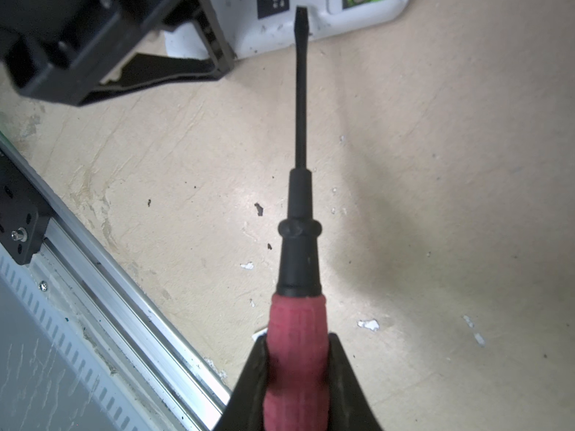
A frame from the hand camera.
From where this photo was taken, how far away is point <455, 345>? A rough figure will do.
5in

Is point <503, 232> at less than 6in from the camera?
Yes

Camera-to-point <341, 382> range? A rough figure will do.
3in

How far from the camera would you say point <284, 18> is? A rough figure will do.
5in

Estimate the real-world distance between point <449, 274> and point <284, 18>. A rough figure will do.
6in

